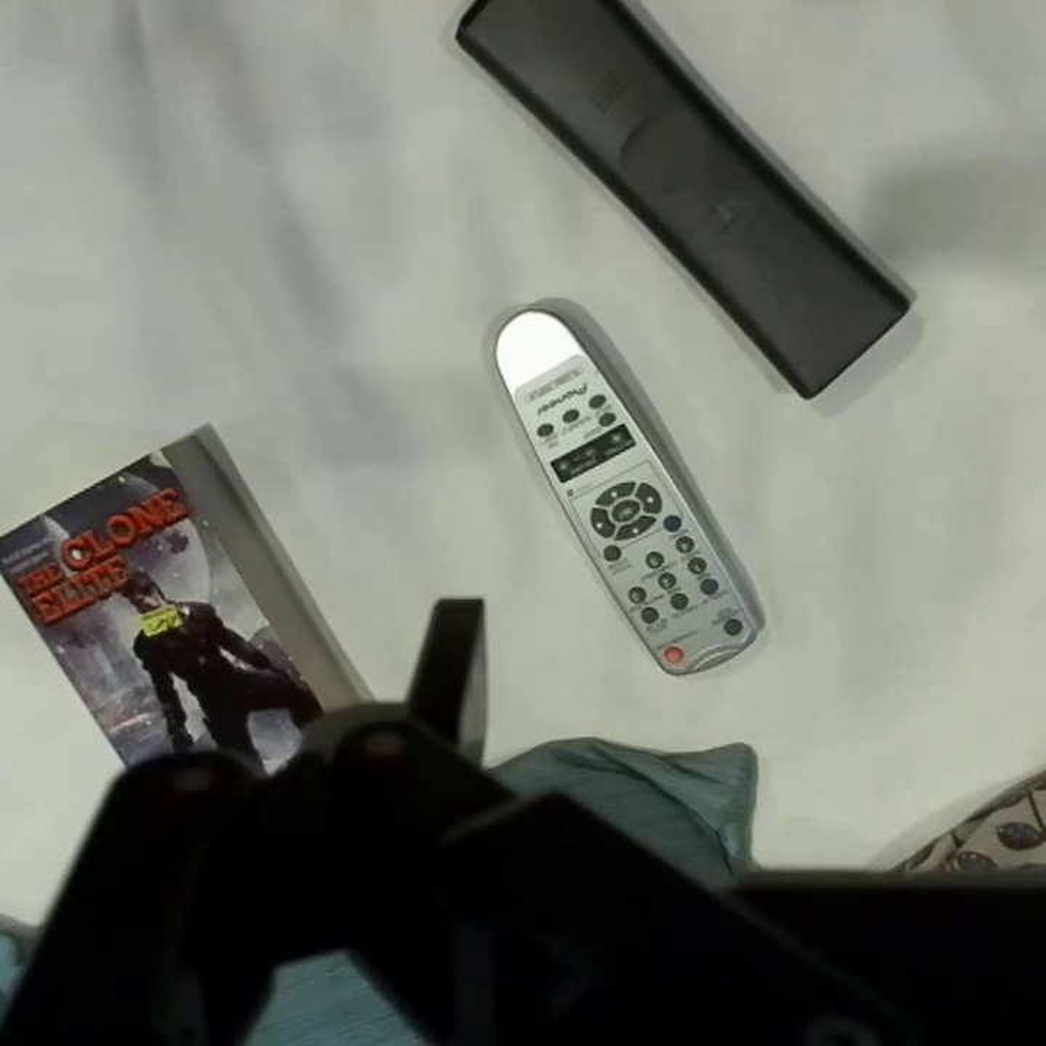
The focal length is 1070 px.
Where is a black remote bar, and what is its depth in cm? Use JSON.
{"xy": [574, 55], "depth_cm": 38.7}
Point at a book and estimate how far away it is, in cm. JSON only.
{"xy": [147, 571], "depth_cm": 45.9}
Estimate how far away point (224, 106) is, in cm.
43.0
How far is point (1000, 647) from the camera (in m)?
0.438
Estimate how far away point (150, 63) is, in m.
0.431
